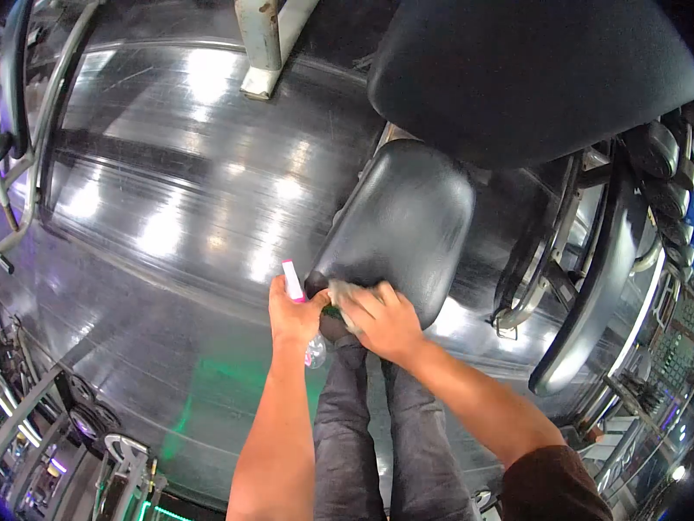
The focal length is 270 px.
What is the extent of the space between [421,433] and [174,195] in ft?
3.372

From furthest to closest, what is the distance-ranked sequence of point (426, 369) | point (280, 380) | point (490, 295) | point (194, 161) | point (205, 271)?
point (490, 295) → point (205, 271) → point (194, 161) → point (426, 369) → point (280, 380)

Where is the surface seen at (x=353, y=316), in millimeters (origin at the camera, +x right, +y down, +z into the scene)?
(9, 80, 379)

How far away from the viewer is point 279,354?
1.066 ft

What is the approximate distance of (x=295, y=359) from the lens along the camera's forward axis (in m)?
0.328

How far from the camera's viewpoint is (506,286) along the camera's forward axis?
3.321ft

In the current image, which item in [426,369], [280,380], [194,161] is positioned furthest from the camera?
[194,161]

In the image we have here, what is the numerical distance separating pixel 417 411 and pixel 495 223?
774 millimetres

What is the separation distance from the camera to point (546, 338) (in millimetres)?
1145

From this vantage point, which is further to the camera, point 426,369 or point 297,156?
point 297,156

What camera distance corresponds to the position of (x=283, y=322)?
35.6cm

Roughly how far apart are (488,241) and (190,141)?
115.9 centimetres

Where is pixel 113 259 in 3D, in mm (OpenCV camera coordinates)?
(-976, -6, 806)

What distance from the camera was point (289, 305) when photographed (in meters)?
0.377

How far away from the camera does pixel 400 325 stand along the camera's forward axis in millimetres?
367

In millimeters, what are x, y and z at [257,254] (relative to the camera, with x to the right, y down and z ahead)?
(-291, -19, 841)

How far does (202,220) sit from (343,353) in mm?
656

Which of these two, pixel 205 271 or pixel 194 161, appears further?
pixel 205 271

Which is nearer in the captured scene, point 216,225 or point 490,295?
point 216,225

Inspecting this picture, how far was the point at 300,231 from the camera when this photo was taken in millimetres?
835

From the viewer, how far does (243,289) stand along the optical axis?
866mm

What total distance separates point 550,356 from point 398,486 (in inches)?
24.56

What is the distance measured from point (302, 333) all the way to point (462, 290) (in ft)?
2.633
